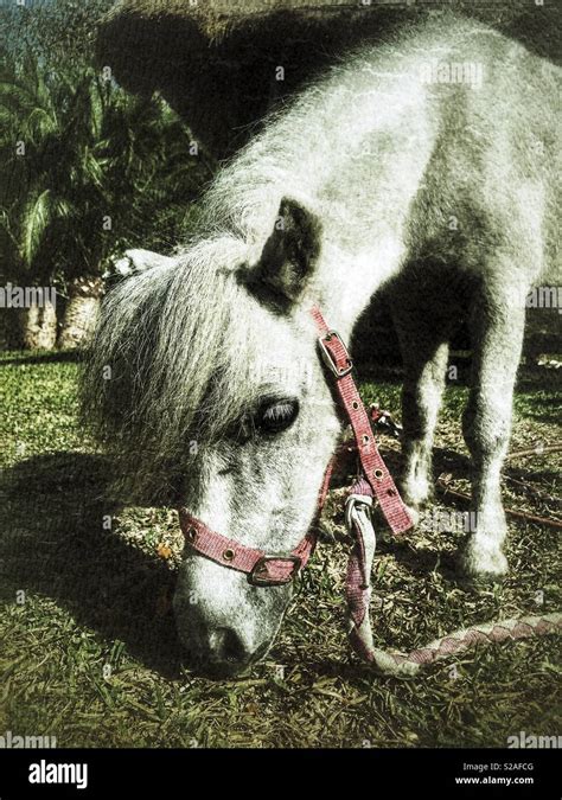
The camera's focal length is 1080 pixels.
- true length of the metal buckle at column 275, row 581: 48mm
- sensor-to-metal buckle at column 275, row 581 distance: 947mm
